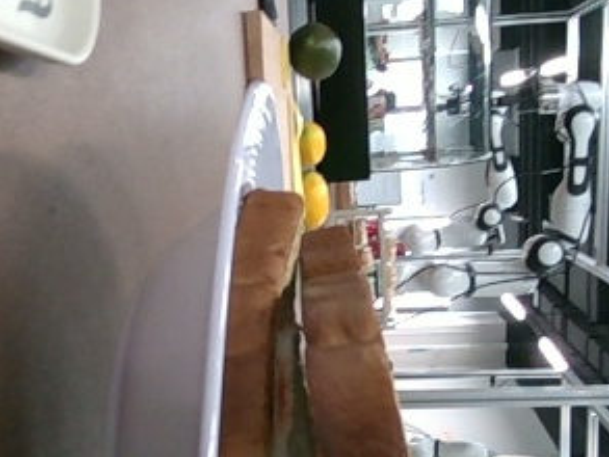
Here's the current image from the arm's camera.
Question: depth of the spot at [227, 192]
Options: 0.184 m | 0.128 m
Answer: 0.184 m

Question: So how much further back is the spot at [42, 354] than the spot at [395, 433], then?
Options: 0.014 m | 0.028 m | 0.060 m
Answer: 0.060 m

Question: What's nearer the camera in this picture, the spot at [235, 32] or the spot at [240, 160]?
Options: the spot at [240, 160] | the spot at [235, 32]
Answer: the spot at [240, 160]

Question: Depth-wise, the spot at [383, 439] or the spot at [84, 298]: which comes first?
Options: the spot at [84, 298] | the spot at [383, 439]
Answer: the spot at [383, 439]

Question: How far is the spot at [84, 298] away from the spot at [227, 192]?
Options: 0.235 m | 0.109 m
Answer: 0.109 m

